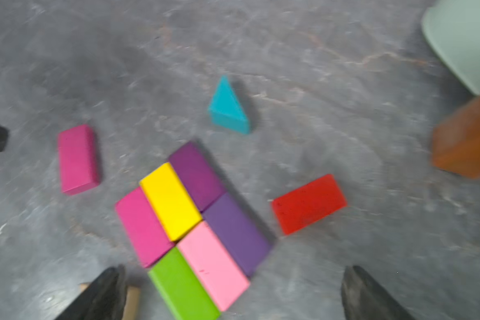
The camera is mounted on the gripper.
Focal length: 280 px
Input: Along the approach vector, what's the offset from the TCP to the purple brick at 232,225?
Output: 0.114 metres
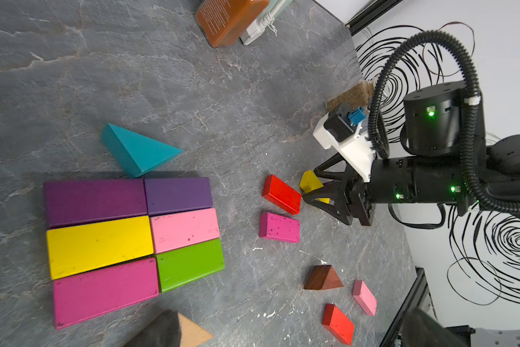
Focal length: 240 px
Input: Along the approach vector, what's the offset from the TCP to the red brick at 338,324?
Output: 0.163 metres
